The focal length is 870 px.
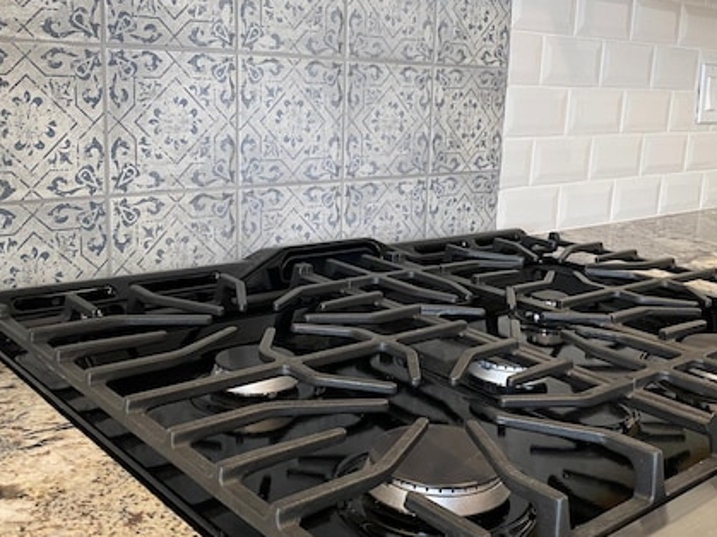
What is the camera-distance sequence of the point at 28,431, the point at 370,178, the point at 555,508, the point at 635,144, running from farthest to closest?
the point at 635,144 → the point at 370,178 → the point at 28,431 → the point at 555,508

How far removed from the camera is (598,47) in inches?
56.5

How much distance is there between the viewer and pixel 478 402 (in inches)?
26.8

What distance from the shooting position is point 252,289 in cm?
102

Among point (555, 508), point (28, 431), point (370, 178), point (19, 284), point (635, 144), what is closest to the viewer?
point (555, 508)

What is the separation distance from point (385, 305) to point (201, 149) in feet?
0.96

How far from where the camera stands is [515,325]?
35.1 inches

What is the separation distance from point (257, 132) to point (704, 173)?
3.62 feet

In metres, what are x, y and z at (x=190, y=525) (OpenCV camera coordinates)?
(-0.09, 0.14, 0.50)

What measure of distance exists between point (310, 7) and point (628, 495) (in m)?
0.72

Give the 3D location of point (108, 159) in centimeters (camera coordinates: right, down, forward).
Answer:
(-27, -12, 96)

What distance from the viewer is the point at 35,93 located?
90 cm

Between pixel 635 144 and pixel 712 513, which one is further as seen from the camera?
pixel 635 144

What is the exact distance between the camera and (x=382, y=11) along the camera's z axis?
1.14 m

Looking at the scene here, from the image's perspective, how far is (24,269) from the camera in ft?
3.04

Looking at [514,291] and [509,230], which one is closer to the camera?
[514,291]

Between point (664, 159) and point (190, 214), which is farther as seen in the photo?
point (664, 159)

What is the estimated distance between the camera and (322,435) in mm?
545

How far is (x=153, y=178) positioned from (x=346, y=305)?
280 millimetres

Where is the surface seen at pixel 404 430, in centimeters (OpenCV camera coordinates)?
(3, 11, 59)

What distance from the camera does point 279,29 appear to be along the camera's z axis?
1.05 m

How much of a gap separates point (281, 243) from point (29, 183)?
0.32 m

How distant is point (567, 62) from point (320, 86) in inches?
19.4
